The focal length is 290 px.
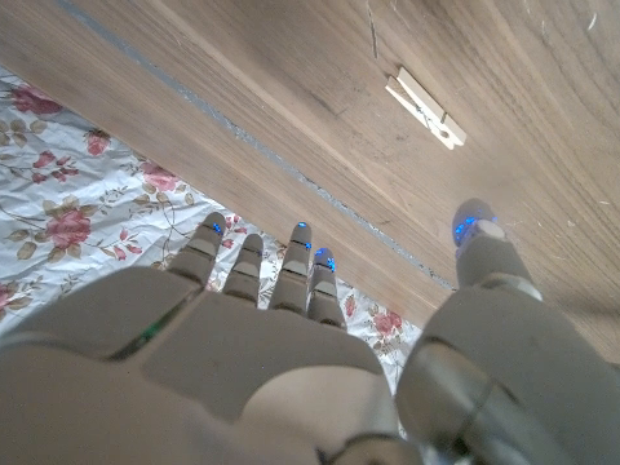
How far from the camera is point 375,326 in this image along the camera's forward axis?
0.65 metres

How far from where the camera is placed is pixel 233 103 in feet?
0.99

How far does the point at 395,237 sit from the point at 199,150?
29.2 cm

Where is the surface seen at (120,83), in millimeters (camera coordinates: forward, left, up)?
(357, 218, 159)

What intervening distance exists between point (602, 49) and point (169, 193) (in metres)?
0.56

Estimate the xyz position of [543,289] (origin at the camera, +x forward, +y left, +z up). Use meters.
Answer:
(0.342, -0.299, -0.068)

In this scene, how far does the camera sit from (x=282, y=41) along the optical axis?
220 millimetres

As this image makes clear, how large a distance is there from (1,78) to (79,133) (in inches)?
4.40

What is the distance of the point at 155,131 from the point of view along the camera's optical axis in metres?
0.42

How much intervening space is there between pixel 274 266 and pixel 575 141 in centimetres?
48.3

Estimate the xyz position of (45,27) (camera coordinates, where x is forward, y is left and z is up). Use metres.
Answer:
(0.330, 0.274, 0.197)

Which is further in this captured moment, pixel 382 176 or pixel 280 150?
pixel 280 150

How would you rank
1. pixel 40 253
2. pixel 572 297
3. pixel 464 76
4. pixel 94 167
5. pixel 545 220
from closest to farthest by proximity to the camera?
pixel 464 76 → pixel 545 220 → pixel 572 297 → pixel 40 253 → pixel 94 167

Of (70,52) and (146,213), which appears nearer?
(70,52)

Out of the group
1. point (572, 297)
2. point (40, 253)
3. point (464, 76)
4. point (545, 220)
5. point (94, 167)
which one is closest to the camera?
point (464, 76)

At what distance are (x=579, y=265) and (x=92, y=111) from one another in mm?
650

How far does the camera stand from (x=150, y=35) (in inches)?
10.78

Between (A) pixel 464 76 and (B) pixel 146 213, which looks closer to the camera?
(A) pixel 464 76

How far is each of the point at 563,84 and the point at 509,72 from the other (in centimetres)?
3.0

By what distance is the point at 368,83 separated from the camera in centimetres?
21.5

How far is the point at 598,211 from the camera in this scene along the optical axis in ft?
0.71

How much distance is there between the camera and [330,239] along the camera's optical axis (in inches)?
18.96

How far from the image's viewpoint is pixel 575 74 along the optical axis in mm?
153
